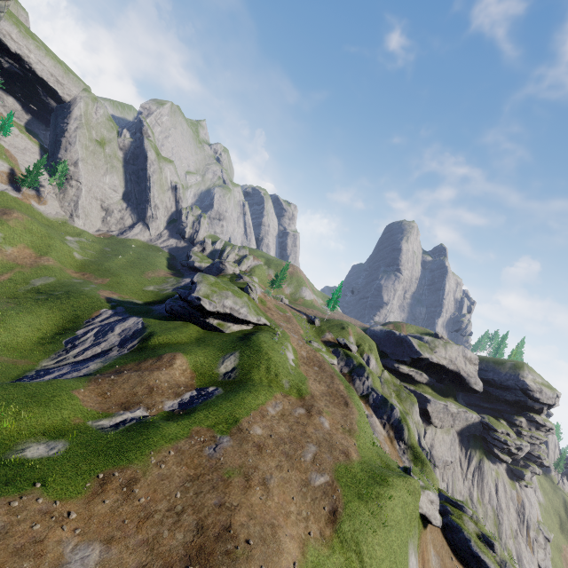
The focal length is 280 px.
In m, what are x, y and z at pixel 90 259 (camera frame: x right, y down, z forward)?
(-43.10, -5.45, 63.41)

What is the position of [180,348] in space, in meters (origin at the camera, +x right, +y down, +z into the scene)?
(-12.48, 7.77, 34.28)

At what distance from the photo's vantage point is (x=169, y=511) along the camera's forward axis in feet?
51.3

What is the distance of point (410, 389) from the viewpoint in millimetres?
63625

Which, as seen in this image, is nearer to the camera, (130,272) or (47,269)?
(47,269)

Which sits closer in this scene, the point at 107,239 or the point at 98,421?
the point at 98,421

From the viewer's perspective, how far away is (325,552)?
17.5m

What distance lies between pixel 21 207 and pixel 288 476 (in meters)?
74.4

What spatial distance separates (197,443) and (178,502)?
4679mm

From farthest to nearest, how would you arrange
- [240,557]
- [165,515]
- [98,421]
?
[98,421] → [165,515] → [240,557]

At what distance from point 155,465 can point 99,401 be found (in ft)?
31.5

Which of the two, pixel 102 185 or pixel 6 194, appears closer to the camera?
pixel 6 194

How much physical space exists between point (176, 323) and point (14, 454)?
24.9m

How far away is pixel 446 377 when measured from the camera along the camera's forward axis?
219 ft

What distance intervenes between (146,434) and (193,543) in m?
8.15

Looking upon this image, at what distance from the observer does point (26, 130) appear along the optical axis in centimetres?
7969

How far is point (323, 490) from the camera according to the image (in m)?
21.0

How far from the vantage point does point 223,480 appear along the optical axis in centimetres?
1845

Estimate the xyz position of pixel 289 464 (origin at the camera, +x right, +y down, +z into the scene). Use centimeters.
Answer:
(45, 1402, 2205)

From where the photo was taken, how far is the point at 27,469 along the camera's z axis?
15547mm

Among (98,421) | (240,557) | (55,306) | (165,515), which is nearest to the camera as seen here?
(240,557)

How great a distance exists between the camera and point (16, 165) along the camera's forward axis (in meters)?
66.3

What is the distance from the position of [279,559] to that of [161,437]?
10508 millimetres
